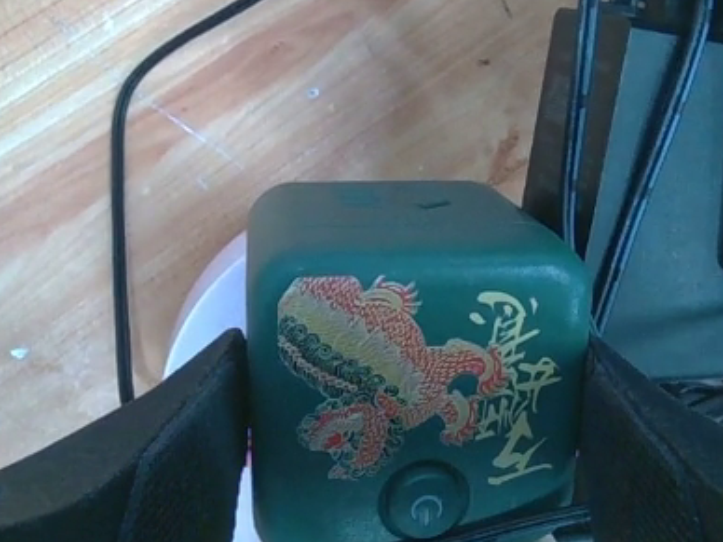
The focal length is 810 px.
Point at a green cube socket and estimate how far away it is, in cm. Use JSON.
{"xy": [416, 284], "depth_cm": 12.6}
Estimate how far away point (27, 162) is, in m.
0.207
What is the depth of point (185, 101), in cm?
21.8
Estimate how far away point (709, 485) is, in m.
0.079
